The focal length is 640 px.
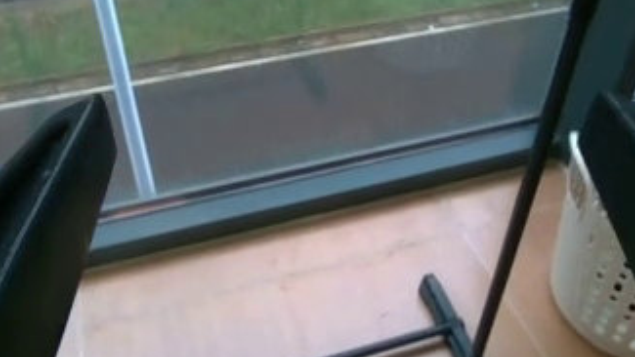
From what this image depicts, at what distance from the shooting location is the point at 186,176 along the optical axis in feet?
4.019

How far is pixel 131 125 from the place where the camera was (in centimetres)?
114.9

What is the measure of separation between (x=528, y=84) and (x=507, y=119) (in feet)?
0.315

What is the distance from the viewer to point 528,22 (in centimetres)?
135.0

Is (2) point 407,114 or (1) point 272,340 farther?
(2) point 407,114

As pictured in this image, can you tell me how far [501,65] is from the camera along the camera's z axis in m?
1.398

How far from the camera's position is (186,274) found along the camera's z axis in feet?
3.339

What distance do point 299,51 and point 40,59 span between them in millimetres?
454

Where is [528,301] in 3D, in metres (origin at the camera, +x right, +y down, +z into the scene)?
(0.333, 0.193, 1.023)

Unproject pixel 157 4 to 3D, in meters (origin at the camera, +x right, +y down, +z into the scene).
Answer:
(-0.262, -0.285, 1.024)

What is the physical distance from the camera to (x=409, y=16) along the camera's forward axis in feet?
4.040

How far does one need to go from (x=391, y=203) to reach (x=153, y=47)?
19.72 inches

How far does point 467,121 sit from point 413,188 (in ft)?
1.226

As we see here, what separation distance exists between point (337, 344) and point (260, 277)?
0.538 feet

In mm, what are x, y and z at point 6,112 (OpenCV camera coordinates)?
(-520, -112, 1050)

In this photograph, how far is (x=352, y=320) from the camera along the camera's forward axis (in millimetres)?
970

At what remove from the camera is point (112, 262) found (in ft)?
3.385

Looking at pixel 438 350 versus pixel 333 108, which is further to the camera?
pixel 333 108

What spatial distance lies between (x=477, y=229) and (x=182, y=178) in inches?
21.83

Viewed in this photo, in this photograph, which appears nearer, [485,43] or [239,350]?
[239,350]

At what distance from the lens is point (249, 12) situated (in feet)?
3.603
